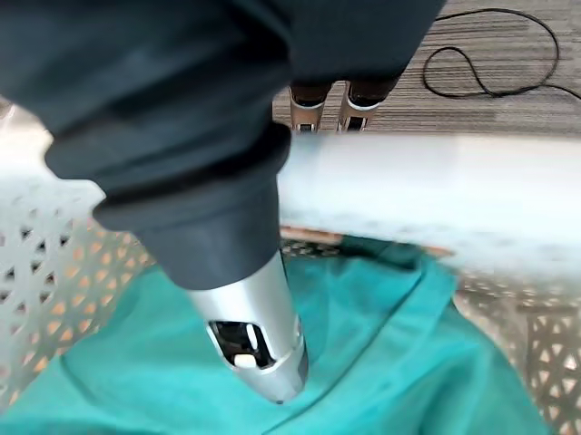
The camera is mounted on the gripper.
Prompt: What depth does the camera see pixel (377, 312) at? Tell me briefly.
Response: The camera sees pixel (377, 312) at a depth of 12.7 cm.

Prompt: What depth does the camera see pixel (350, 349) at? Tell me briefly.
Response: The camera sees pixel (350, 349) at a depth of 12.4 cm.

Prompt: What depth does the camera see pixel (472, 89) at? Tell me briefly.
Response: The camera sees pixel (472, 89) at a depth of 57.2 cm.

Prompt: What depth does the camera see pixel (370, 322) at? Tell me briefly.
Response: The camera sees pixel (370, 322) at a depth of 12.6 cm.

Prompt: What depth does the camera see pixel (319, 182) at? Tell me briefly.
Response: The camera sees pixel (319, 182) at a depth of 7.9 cm.

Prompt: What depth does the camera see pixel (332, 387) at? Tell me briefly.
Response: The camera sees pixel (332, 387) at a depth of 11.8 cm.

